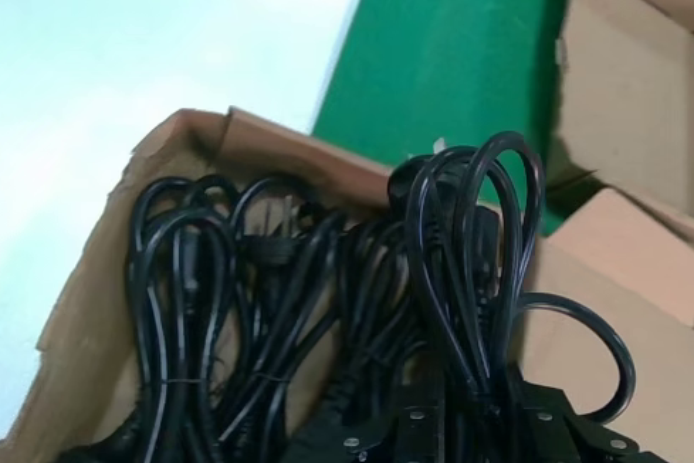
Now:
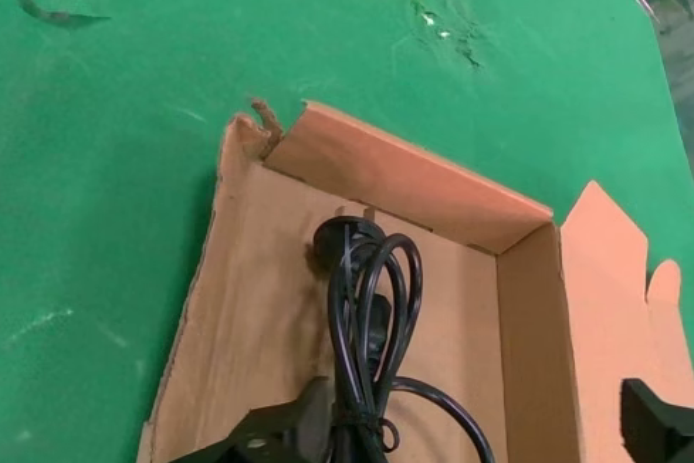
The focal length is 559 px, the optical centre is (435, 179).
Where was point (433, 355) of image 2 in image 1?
[670, 86]
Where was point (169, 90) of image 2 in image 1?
out of view
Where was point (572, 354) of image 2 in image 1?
out of view
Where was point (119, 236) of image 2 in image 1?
out of view
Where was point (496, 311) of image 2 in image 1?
out of view
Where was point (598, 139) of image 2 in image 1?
out of view
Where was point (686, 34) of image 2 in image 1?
out of view
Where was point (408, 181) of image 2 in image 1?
out of view
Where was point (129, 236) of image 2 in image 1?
out of view
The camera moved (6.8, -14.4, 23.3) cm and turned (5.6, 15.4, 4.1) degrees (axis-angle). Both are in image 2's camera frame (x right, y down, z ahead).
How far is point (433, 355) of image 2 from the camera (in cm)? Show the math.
Match in image 1: (670, 86)
Lens distortion: small
Corrected for the turn = (670, 86) rotated by (-5.6, -15.4, -4.1) degrees = (501, 136)
Shift in y = 136 - 355 = -219 px
Pixels from centre = 136 - 179 = -43 px
Depth = (focal length × move down - pixels from centre × move ahead) / shift = (559 × (-14.4) - (-43) × 23.3) / (-219) = (-8049.6 - (-1001.9)) / (-219) = -7047.7 / (-219) = 32.2 cm
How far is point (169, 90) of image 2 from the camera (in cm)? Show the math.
Match in image 1: out of view, so can't triangulate
Depth by eye ≈ 28.4 cm
